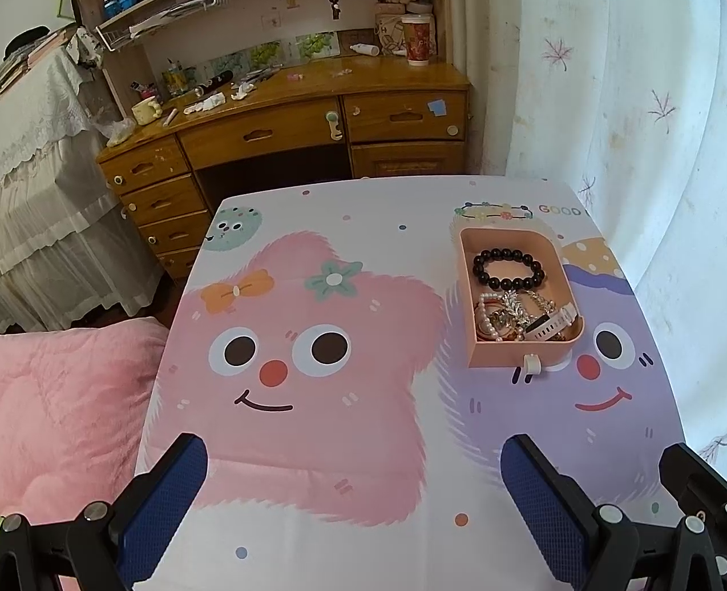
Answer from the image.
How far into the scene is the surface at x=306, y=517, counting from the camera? 28.0cm, roughly.
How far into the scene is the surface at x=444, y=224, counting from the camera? 51.6cm, roughly.
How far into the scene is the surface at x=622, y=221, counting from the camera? 42.0cm, roughly.
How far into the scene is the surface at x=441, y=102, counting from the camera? 83.4cm, roughly.
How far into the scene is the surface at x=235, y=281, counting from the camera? 48.6cm, roughly.
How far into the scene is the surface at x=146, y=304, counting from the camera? 129.9cm, roughly.
